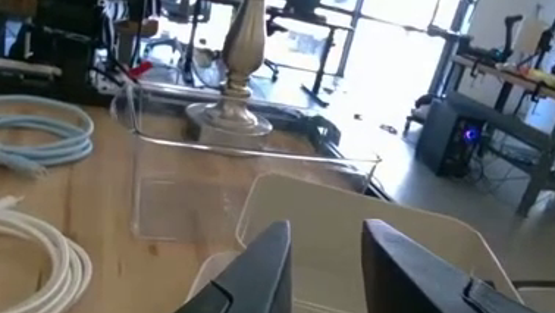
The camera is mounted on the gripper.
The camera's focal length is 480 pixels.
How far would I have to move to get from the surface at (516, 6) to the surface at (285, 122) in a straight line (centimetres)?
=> 418 centimetres.
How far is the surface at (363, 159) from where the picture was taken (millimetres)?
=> 675 millimetres.
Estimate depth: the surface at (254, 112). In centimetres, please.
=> 79 centimetres.
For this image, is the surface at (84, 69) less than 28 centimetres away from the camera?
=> Nope.
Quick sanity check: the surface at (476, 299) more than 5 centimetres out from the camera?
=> Yep.
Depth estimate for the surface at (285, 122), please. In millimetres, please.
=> 806 millimetres.
